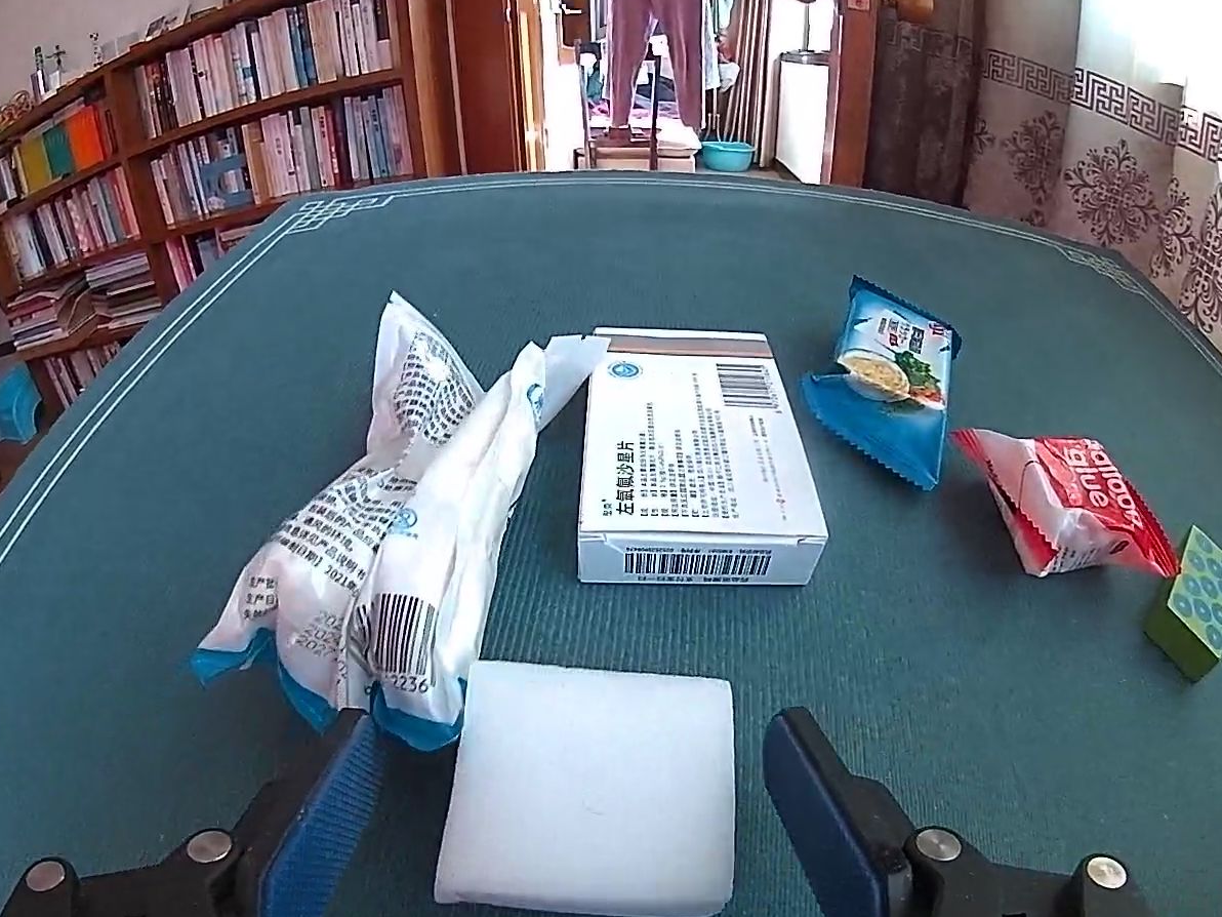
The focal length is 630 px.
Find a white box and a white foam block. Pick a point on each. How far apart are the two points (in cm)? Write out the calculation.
White box: pixel (696, 482), depth: about 16.3 cm
White foam block: pixel (594, 784), depth: about 10.5 cm
Offset across the image: about 6.5 cm
Depth offset = 16.3 - 10.5 = 5.8 cm
Total distance = sqrt(offset across the image^2 + depth offset^2) = sqrt(6.5^2 + 5.8^2) = 8.7 cm
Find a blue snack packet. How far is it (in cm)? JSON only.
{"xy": [884, 403], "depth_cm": 19.1}
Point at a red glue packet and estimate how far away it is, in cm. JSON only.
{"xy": [1072, 510], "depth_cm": 14.4}
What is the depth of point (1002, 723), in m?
0.13
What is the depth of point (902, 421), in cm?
18.8
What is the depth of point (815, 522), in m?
0.15
